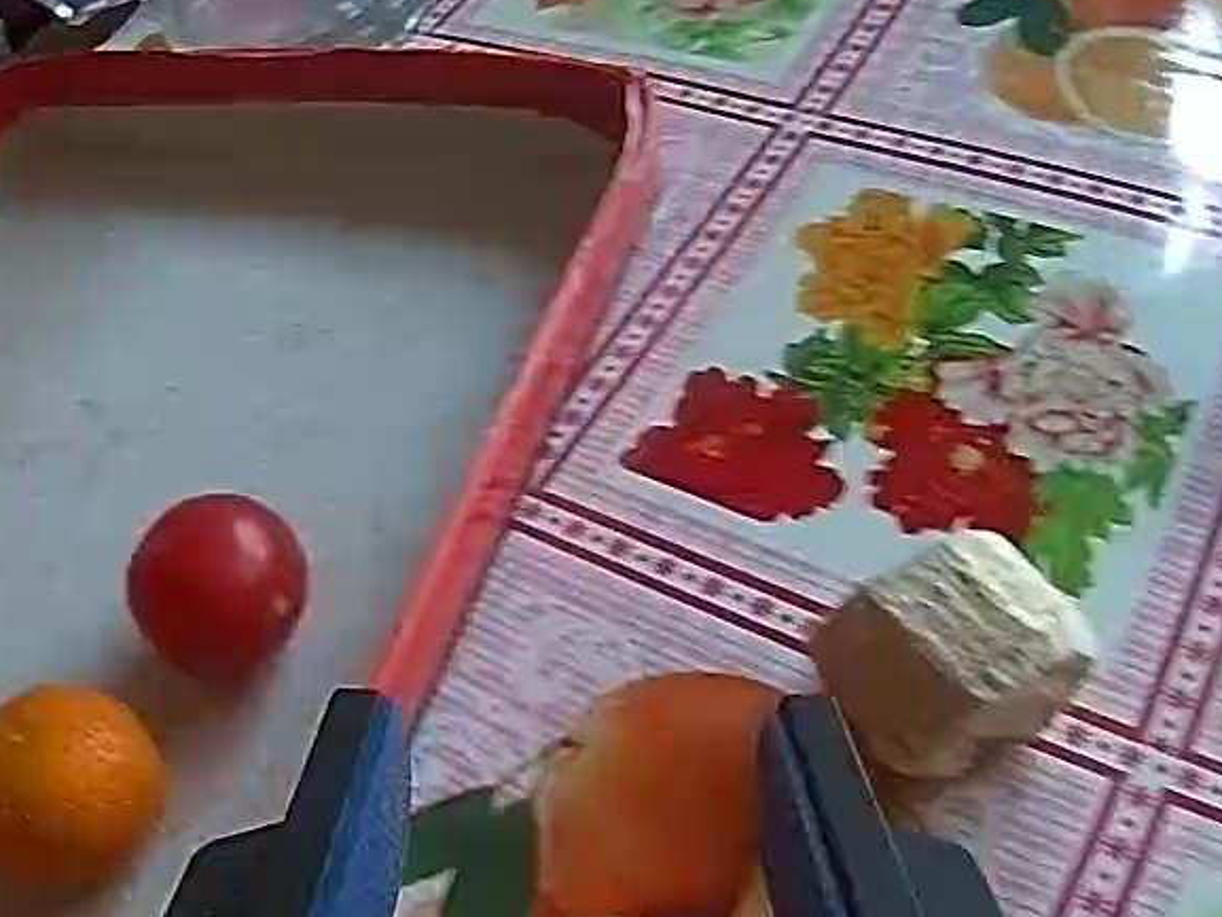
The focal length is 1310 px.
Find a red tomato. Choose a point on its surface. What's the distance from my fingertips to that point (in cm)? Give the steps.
Where the fingertips would meet: at (582, 751), depth: about 12.9 cm
Red tomato: at (214, 574), depth: about 21.1 cm
Forward = object depth - fingertip depth = 21.1 - 12.9 = 8.2 cm
Right of the fingertips: about -6.1 cm
Down from the fingertips: about -0.6 cm
Straight-line distance = sqrt(forward^2 + right^2 + down^2) = sqrt(8.2^2 + (-6.1)^2 + (-0.6)^2) = 10.2 cm
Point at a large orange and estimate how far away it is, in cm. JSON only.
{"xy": [649, 793], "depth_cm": 19.7}
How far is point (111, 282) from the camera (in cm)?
30.7
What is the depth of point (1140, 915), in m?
0.166
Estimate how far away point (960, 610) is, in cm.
17.3
